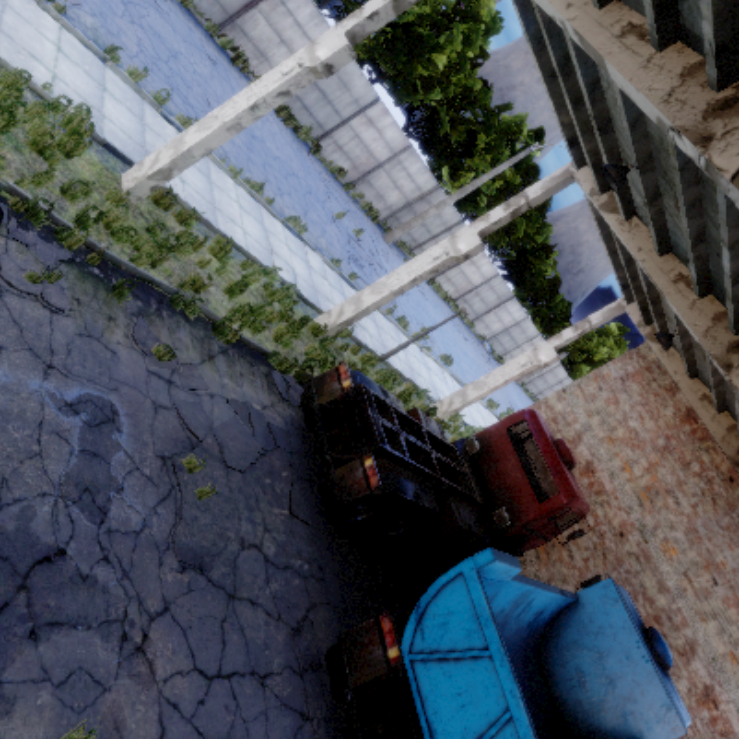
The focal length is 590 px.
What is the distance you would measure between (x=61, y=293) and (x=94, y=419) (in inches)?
72.9

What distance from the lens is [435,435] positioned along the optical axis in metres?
14.2

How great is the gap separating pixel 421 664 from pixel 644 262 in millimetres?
8617

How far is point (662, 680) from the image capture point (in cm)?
1116

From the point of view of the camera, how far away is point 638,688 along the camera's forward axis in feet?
36.6

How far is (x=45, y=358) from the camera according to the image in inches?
308

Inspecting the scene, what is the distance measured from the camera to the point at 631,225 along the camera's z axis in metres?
12.0

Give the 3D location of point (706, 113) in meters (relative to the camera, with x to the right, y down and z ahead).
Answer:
(3.49, -2.65, 5.44)

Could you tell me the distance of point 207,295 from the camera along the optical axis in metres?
11.8

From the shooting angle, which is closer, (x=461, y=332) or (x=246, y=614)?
(x=246, y=614)

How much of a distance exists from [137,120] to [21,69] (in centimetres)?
345

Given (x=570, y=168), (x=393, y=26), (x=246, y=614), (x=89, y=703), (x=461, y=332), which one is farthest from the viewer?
(x=461, y=332)

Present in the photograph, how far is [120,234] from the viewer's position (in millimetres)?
10107

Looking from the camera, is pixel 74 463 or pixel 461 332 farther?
pixel 461 332

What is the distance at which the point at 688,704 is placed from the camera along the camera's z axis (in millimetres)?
14807

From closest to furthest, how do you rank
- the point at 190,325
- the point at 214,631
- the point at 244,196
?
the point at 214,631 < the point at 190,325 < the point at 244,196

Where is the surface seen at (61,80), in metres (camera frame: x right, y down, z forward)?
(-5.55, -5.36, 11.23)

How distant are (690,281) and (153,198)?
10630mm

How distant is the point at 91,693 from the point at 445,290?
1269 inches

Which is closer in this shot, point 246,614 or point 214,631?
point 214,631

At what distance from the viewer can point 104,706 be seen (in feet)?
21.0

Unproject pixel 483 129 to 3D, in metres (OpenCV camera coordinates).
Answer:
(6.74, -14.03, 32.59)

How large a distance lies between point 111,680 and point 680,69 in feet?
28.5
